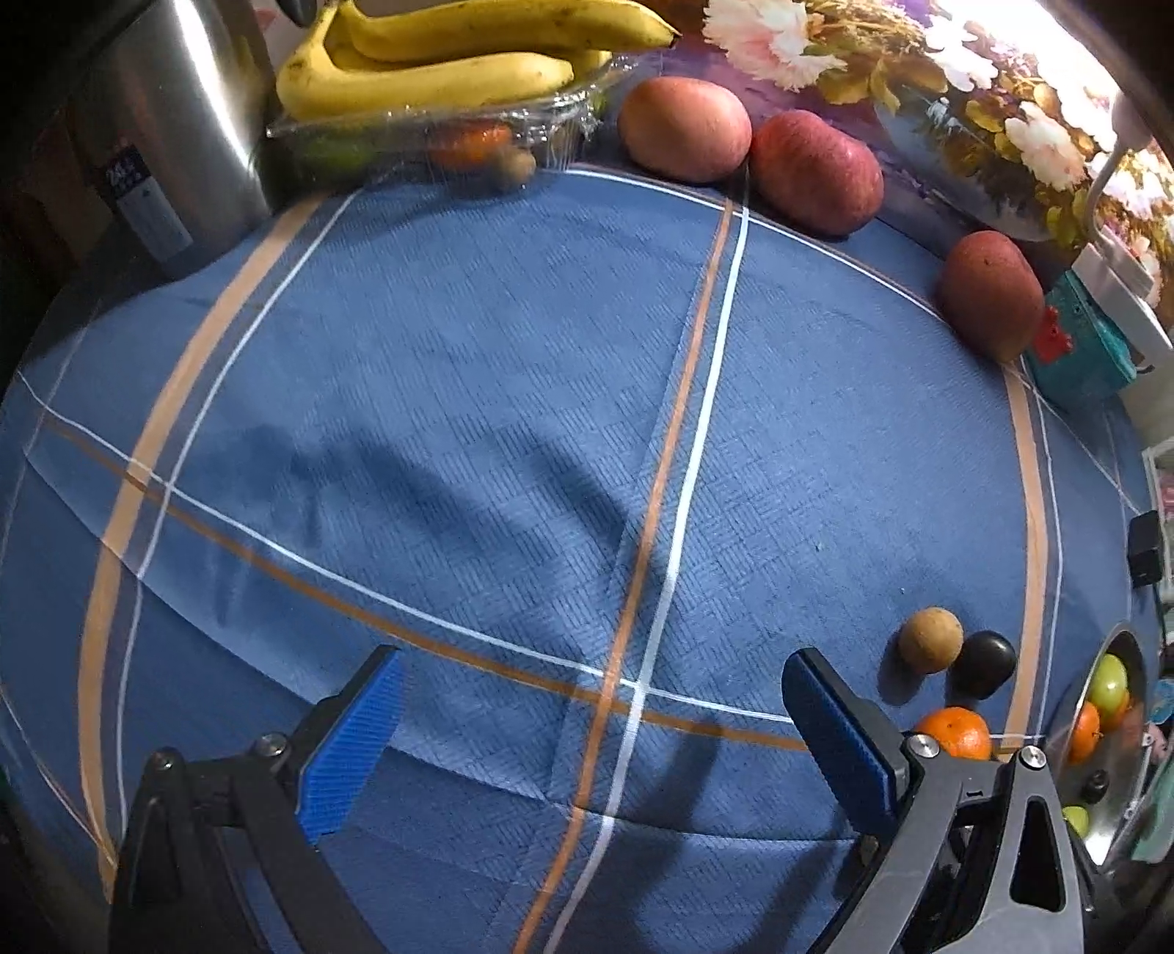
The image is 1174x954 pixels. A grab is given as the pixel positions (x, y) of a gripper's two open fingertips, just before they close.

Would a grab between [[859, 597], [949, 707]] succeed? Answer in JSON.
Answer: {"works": false, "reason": "blocked"}

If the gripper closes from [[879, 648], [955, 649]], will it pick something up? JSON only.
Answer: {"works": true}

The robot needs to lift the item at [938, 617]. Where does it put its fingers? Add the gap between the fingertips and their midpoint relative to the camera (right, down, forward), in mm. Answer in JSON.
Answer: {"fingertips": [[908, 691], [935, 597]], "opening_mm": 38, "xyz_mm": [124, 48, 132]}

